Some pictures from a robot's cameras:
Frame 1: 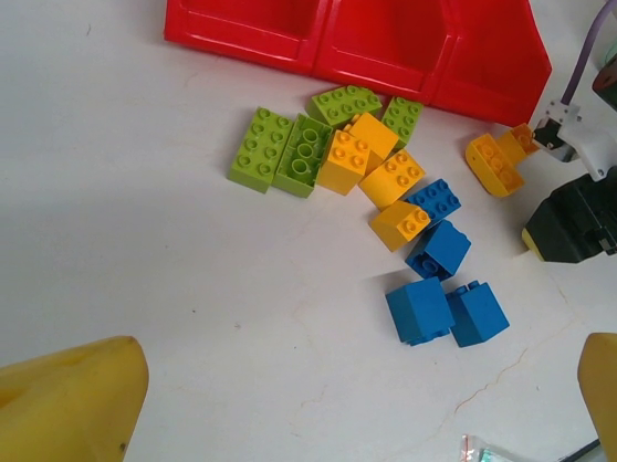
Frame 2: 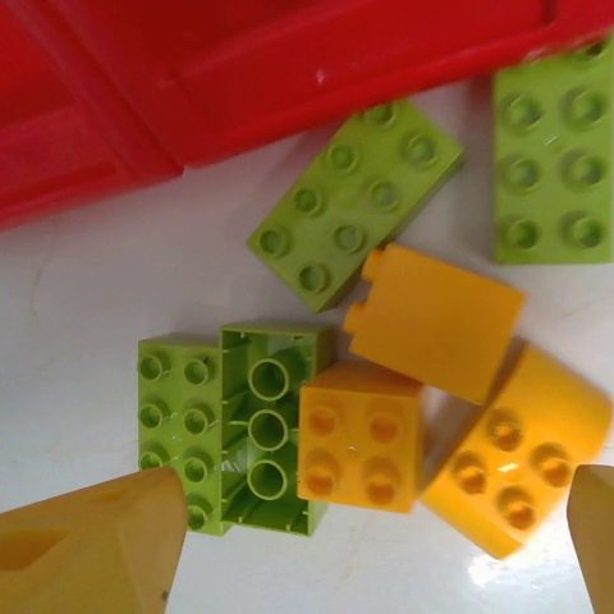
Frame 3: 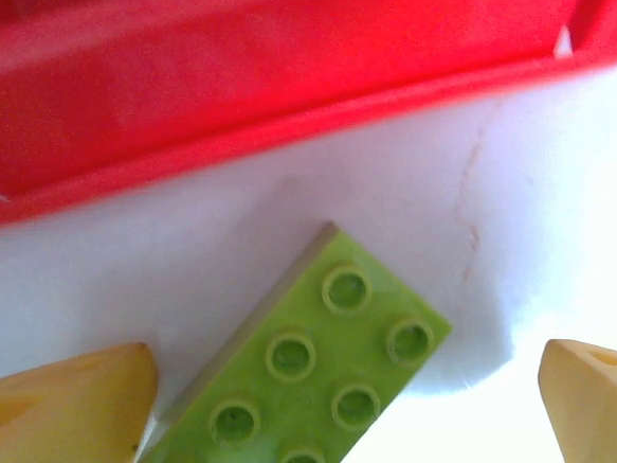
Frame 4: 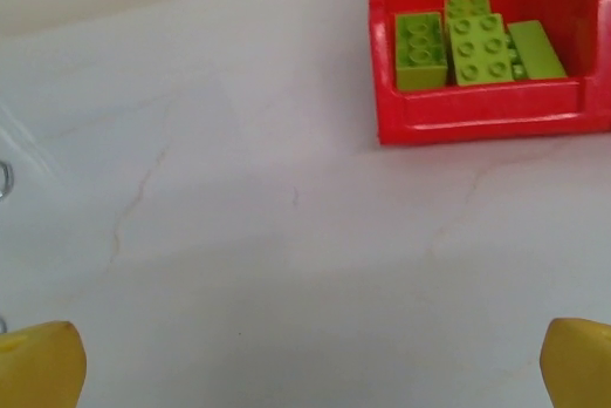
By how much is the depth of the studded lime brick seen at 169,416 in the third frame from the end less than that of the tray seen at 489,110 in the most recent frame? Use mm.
80 millimetres
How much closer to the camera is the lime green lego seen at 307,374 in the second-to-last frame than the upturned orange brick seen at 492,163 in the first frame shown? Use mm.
343 millimetres
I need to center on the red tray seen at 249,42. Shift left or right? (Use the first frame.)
left
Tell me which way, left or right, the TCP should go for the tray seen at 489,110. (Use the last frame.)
right
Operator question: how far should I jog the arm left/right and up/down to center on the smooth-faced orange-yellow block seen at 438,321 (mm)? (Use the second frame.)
right by 17 millimetres and up by 11 millimetres
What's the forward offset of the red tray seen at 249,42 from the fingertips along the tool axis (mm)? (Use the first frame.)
approximately 300 millimetres
